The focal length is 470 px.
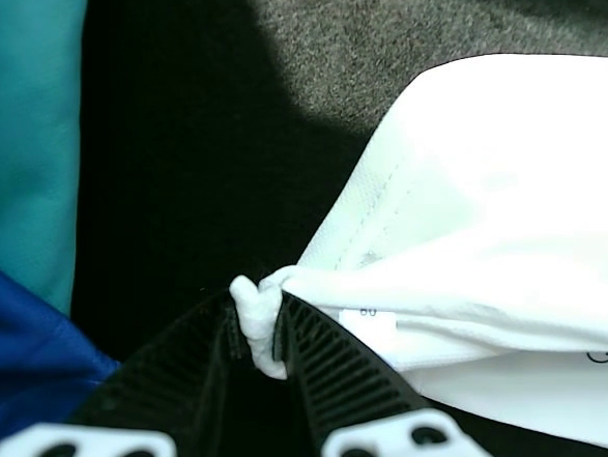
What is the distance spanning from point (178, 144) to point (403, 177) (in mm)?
75

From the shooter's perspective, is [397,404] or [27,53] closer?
[397,404]

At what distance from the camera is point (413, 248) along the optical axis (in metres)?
0.135

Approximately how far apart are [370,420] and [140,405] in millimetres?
40

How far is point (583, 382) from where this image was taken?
0.491ft

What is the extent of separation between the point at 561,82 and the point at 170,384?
13.0 centimetres

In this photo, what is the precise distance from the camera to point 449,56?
0.147 meters

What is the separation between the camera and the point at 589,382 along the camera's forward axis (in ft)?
0.491

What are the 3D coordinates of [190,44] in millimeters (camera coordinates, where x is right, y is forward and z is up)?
(-37, 150, 60)

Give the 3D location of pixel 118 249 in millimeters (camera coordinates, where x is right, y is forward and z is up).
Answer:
(-66, 167, -7)

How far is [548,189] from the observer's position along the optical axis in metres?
0.133

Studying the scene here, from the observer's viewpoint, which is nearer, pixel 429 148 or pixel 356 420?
pixel 356 420

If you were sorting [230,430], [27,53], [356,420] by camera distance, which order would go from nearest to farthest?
[356,420] < [27,53] < [230,430]

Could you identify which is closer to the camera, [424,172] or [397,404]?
[397,404]

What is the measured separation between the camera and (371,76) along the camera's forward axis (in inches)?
5.87

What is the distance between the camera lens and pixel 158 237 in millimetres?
165

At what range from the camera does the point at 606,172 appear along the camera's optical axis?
133 millimetres

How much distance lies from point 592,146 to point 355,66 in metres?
0.072

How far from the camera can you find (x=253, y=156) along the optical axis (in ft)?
0.516

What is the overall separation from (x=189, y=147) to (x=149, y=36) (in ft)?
0.122

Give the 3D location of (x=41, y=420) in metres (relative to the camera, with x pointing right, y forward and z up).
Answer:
(-0.083, 0.151, -0.061)

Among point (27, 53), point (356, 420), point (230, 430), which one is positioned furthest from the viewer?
point (230, 430)

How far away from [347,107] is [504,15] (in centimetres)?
5.5
